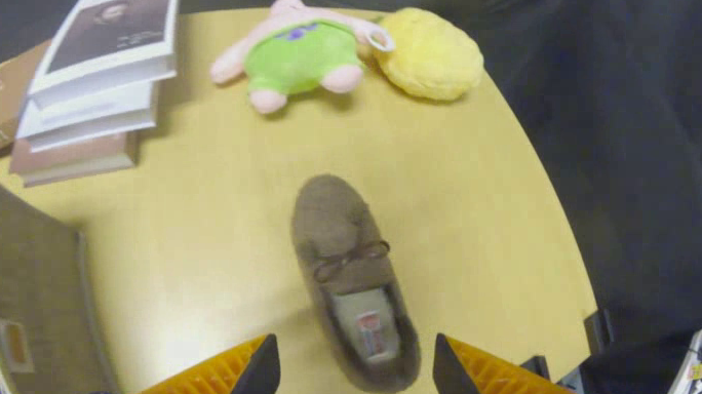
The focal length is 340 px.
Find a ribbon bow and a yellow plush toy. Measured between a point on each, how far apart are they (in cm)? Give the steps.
Ribbon bow: pixel (375, 249), depth ≈ 28.5 cm
Yellow plush toy: pixel (429, 67), depth ≈ 42.7 cm
Difference across the image ≈ 28.4 cm
Depth difference = 42.7 − 28.5 = 14.2 cm
Total distance = √(difference across the image² + depth difference²) = √(28.4² + 14.2²) = 31.8 cm
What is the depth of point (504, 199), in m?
0.473
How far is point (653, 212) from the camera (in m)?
0.713
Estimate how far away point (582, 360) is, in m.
0.402
